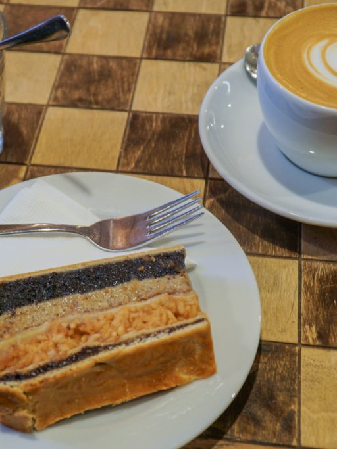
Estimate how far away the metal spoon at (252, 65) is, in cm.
54.9
